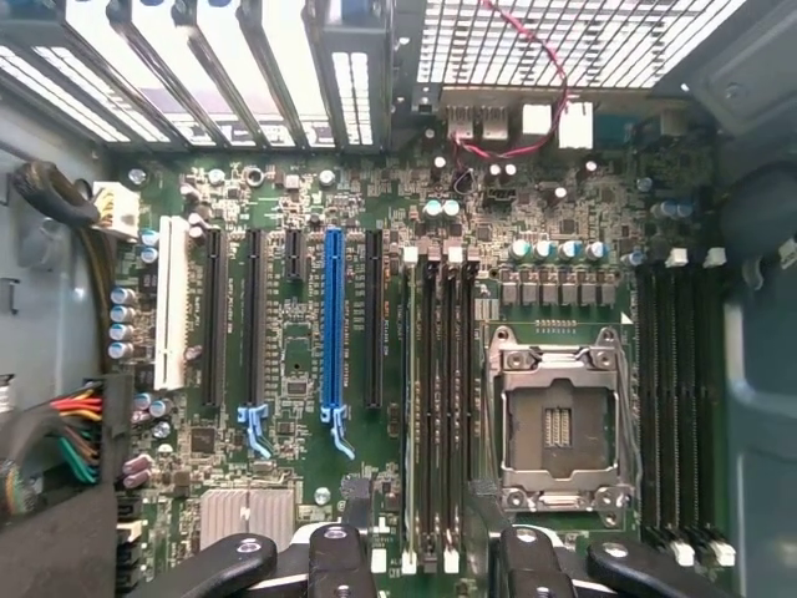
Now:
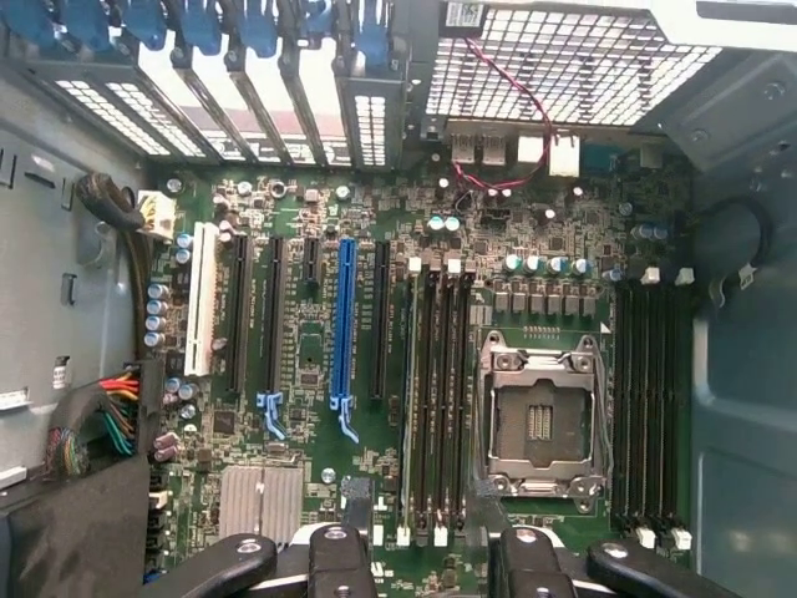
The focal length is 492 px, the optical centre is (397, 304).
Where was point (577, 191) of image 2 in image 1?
[590, 166]
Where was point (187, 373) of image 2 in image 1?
[157, 387]
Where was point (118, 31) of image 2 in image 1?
out of view
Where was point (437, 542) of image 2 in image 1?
[448, 568]
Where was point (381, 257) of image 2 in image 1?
[373, 248]
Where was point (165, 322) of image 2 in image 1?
[132, 330]
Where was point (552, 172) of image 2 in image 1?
[562, 144]
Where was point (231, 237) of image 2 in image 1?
[202, 231]
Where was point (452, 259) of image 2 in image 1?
[453, 247]
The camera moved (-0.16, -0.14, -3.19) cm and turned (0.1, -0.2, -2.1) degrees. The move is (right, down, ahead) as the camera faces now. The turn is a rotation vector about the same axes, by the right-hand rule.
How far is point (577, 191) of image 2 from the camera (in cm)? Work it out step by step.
In image 1: (590, 166)
Lens distortion: small
With the camera's turn undone = (590, 166) rotated by (-0.1, 0.2, 2.1) degrees = (597, 174)
Parallax in x = 597 - 577 = 20 px
Pixels from centre = 597 - 397 = 200 px
Depth = (focal length * move right - pixels from centre * move ahead) / parallax = (492 * (-0.16) - 200 * (-3.19)) / 20 = (-78.72 - (-638)) / 20 = 559.28 / 20 = 28.0 cm
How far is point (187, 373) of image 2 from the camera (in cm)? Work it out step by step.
In image 1: (157, 387)
Lens distortion: small
With the camera's turn undone = (157, 387) rotated by (-0.1, 0.2, 2.1) degrees = (156, 379)
Parallax in x = 156 - 187 = -31 px
Pixels from centre = 156 - 397 = -241 px
Depth = (focal length * move right - pixels from centre * move ahead) / parallax = (492 * (-0.16) - (-241) * (-3.19)) / (-31) = (-78.72 - 768.79) / (-31) = -847.51 / (-31) = 27.3 cm
